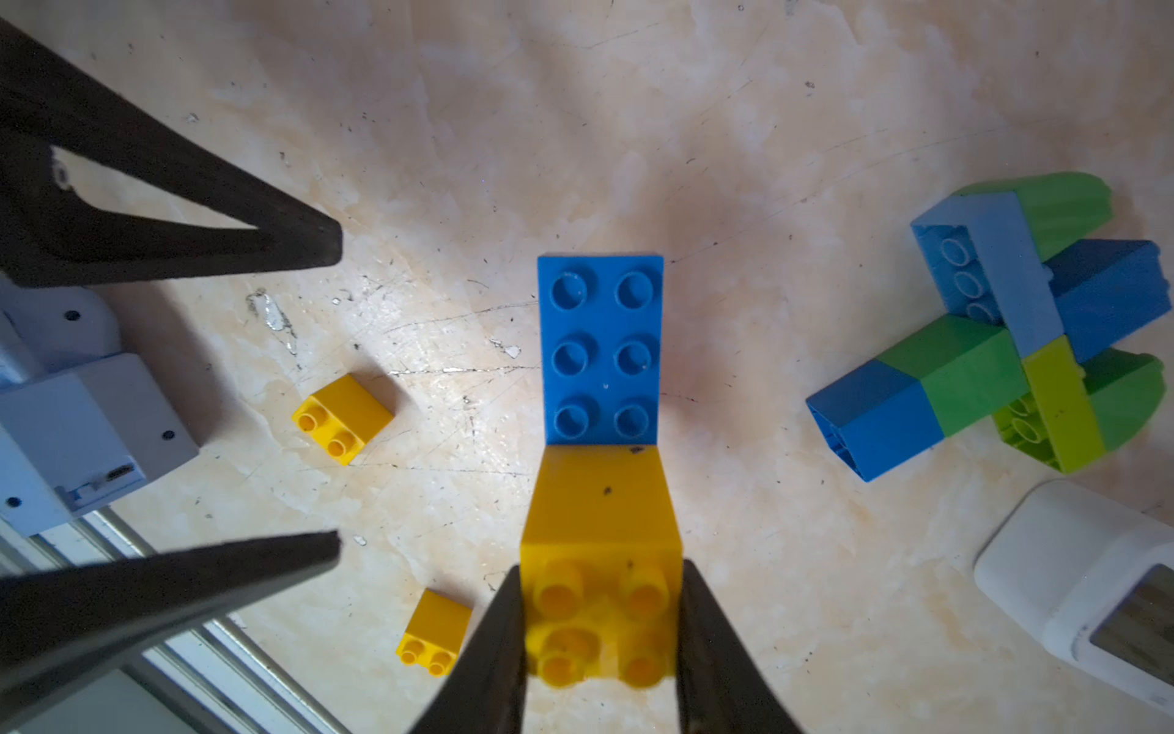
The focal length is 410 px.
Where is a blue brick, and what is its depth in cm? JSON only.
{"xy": [601, 296], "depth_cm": 10.2}
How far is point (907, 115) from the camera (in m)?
0.179
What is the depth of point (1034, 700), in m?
0.268
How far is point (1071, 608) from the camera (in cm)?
19.3
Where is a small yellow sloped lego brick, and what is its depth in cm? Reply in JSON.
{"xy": [430, 646], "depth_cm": 22.2}
